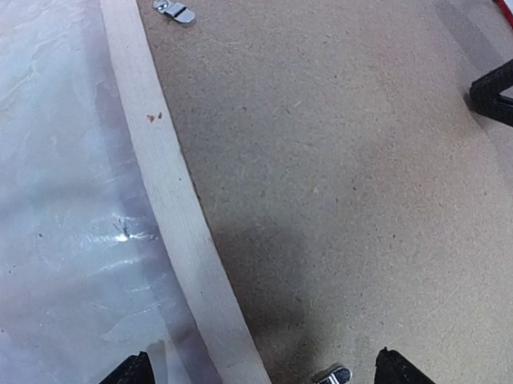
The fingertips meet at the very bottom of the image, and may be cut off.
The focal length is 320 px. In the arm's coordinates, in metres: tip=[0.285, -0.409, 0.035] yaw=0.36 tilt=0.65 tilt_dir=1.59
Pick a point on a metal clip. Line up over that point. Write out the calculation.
Metal clip: at (331, 381)
Going straight down, the gripper lands at: (257, 366)
Gap right in the image ≈ 0.032 m
Gap up in the image ≈ -0.014 m
Image right, in the arm's axes = (cos(yaw), sin(yaw)) = (cos(0.36), sin(0.36)) = (0.936, 0.352)
Image up, in the arm's axes = (-sin(yaw), cos(yaw)) = (-0.352, 0.936)
Move = gap right × image right + gap up × image up = 0.032 × (0.936, 0.352) + (-0.014) × (-0.352, 0.936) = (0.035, -0.002) m
Target = tip + move = (0.285, -0.409) + (0.035, -0.002) = (0.320, -0.411) m
Length of the move = √(0.035² + (-0.002)²) = 0.035 m
Already lined up (within 0.02 m)? 0.035 ≥ 0.02, so no
